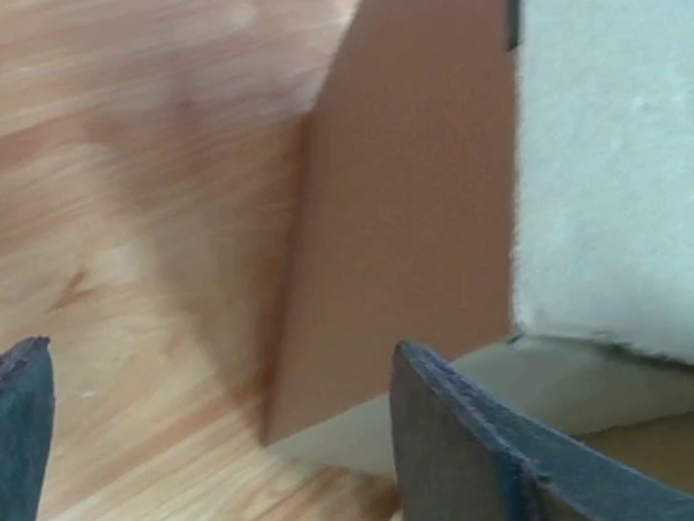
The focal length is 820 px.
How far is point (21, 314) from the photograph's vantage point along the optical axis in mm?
316

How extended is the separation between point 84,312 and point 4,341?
1.46 inches

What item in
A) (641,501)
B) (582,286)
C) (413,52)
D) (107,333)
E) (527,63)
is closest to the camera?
(641,501)

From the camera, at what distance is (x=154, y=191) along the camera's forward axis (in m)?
0.37

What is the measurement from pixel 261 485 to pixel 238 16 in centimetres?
23.7

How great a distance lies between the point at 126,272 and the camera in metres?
0.35

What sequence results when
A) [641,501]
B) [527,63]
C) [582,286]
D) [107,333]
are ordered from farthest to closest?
[107,333] → [527,63] → [582,286] → [641,501]

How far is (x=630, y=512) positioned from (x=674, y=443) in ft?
0.42

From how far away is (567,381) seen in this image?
7.40 inches

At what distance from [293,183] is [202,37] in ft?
0.29

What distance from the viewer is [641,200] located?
0.599 feet

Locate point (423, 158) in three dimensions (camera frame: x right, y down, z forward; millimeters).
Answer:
(22, -30, 251)

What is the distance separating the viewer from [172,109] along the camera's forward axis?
1.261ft

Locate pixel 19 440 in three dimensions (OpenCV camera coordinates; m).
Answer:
(-0.049, 0.027, 0.117)

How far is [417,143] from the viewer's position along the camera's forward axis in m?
0.26

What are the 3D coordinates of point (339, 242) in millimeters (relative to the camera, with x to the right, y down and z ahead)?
(-4, -7, 332)

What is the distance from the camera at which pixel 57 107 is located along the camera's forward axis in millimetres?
341

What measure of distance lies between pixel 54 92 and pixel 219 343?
136 mm

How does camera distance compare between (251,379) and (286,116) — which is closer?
(251,379)

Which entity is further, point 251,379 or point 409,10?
point 251,379

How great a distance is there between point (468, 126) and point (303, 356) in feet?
0.54

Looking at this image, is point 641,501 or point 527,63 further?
point 527,63

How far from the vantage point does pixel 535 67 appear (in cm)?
19.3
